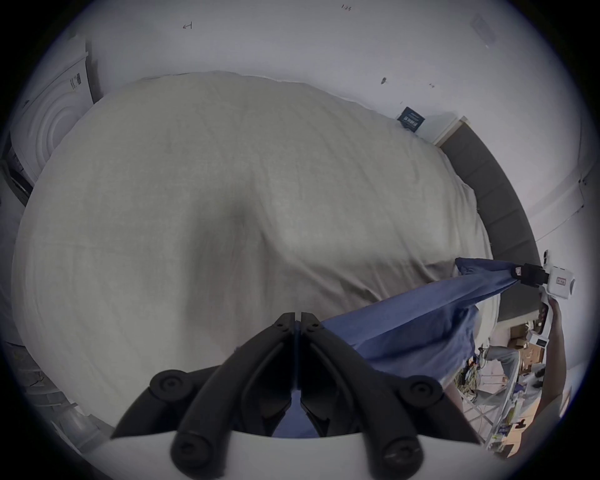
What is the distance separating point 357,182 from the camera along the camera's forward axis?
0.38m

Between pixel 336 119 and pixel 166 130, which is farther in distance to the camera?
pixel 336 119

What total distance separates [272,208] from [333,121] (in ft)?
1.35

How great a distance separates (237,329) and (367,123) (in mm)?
771

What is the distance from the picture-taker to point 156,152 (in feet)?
0.82

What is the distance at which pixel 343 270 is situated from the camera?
280mm

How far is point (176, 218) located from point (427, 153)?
102.9 centimetres

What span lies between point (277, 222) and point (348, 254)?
0.432 feet

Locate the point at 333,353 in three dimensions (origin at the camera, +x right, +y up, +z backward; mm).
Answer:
(14, -48, -65)

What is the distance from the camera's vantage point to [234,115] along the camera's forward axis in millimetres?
355

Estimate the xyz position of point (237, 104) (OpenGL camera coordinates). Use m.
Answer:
(-0.175, 0.380, -0.379)

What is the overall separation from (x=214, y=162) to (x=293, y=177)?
15.2 centimetres

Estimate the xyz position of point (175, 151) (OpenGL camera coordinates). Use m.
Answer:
(-0.248, 0.178, -0.264)

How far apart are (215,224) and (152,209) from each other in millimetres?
115

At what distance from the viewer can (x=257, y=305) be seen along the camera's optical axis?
22.1 centimetres

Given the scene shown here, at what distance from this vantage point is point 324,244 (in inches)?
11.28

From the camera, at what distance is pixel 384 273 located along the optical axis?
0.30 meters

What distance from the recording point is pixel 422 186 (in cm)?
49.0

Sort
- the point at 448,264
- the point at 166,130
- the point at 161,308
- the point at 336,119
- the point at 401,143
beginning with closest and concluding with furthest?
the point at 161,308 → the point at 166,130 → the point at 448,264 → the point at 336,119 → the point at 401,143

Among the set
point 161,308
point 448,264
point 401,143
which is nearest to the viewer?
point 161,308

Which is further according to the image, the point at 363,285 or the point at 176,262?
the point at 363,285

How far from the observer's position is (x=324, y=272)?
10.57 inches

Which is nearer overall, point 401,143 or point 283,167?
point 283,167
